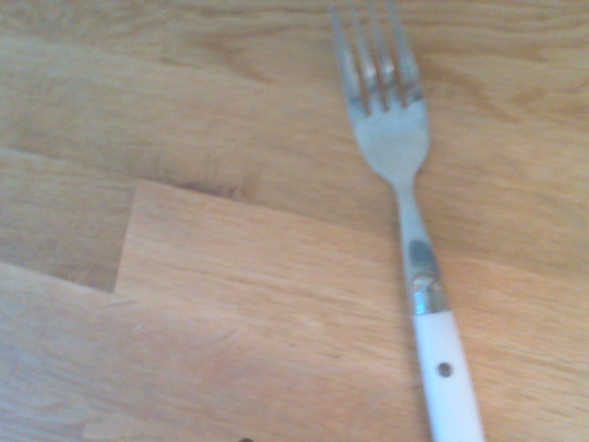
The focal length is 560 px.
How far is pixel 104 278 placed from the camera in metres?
0.226

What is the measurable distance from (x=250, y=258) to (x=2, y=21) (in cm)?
15.3

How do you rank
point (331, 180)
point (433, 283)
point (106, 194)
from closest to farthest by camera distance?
point (433, 283) → point (331, 180) → point (106, 194)

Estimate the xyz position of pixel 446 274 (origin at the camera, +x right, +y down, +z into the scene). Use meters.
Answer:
(0.053, 0.021, 0.195)

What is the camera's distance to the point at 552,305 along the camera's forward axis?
187 mm

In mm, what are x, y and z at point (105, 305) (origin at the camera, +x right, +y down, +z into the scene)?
(-76, 36, 225)

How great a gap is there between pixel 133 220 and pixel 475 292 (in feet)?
0.436

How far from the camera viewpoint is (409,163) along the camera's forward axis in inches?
7.76

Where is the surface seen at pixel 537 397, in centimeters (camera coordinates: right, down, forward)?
(8.0, 6.0, 18.7)

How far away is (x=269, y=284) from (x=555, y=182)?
106 mm

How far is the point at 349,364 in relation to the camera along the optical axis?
0.201 meters

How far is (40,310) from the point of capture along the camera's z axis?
0.762 feet

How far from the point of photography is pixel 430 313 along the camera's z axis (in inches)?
7.22

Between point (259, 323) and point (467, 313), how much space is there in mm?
75

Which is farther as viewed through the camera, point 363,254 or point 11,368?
point 11,368

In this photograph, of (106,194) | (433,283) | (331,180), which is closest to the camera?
(433,283)

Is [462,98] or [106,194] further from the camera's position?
[106,194]

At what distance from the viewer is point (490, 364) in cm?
19.0

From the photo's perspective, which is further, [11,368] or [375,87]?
[11,368]

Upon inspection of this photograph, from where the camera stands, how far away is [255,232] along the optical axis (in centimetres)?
21.2

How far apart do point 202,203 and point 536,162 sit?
0.122 meters

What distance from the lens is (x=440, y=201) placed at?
19.7 centimetres

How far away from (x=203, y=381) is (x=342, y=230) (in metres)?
0.078
